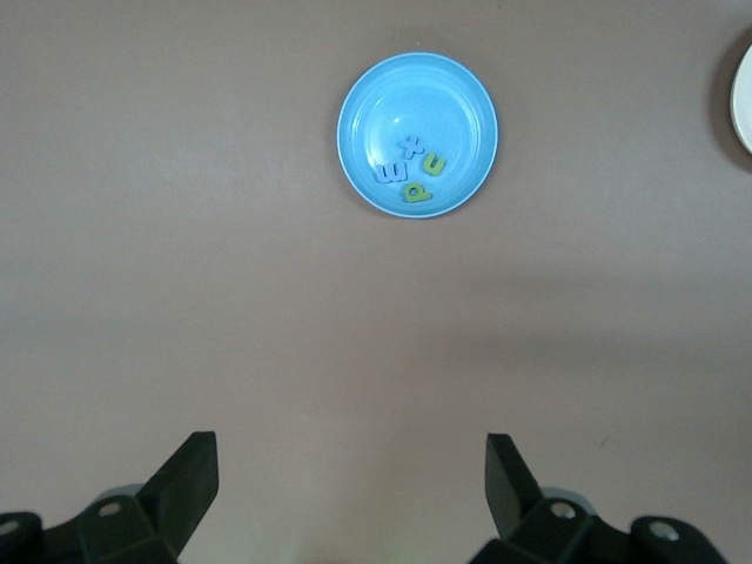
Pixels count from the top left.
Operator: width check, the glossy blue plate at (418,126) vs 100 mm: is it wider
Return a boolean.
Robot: True
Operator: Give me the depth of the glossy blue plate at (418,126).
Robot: Depth: 581 mm.
